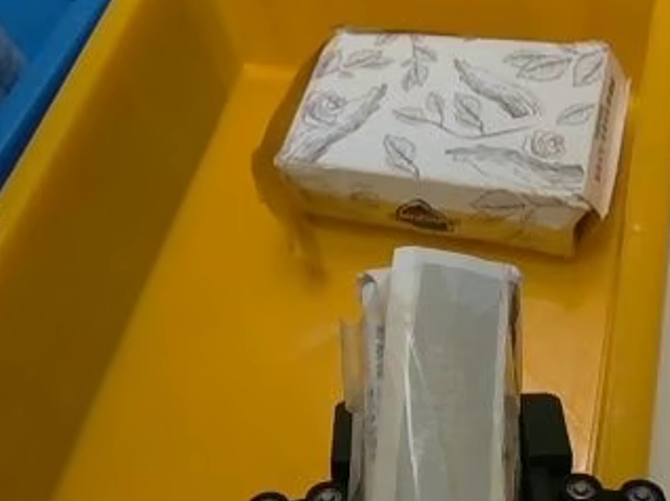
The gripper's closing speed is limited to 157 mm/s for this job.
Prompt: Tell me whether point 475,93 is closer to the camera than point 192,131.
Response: Yes

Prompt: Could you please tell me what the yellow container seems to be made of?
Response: Smooth, glossy plastic

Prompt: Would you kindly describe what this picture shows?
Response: A black gripper holds a whitish, plastic-wrapped packet over a yellow bin that contains a white box printed with leaves and roses.

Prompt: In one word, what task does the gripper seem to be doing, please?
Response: Sorting

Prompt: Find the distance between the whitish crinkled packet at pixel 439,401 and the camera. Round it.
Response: 14 centimetres

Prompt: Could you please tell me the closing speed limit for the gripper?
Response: 157 mm/s

